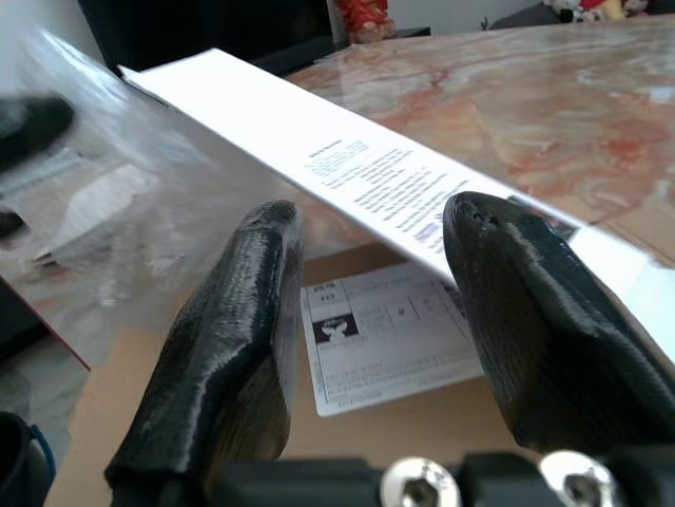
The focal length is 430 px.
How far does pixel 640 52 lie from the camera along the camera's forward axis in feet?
1.628

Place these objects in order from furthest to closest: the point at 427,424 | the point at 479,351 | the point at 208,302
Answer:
the point at 427,424
the point at 479,351
the point at 208,302

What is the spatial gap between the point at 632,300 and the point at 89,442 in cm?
21.3

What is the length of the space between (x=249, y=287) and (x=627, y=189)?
11.07 inches

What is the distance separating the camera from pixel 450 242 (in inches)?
3.72

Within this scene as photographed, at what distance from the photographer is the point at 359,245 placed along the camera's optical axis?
0.244 m

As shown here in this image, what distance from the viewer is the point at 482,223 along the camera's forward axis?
0.076 metres

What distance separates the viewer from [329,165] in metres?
0.195

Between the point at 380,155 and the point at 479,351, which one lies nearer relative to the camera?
the point at 479,351

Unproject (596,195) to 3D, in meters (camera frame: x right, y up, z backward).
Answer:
(0.162, 0.031, -0.263)

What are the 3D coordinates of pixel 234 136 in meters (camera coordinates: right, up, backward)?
(-0.050, 0.054, -0.212)

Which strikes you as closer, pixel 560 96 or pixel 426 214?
pixel 426 214

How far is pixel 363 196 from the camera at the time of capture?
17.3cm

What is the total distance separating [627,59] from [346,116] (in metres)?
0.435

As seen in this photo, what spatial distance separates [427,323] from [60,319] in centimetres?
22.2

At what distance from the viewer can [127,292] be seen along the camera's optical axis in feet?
0.869

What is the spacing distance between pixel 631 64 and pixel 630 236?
352 mm

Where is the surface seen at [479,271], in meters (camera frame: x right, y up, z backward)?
(0.027, -0.005, -0.079)

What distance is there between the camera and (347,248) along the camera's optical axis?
243 mm

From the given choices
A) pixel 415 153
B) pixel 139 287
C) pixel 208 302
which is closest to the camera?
pixel 208 302

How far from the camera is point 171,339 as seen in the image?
0.199 ft

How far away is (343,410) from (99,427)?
10.2 cm

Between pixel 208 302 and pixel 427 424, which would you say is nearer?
pixel 208 302
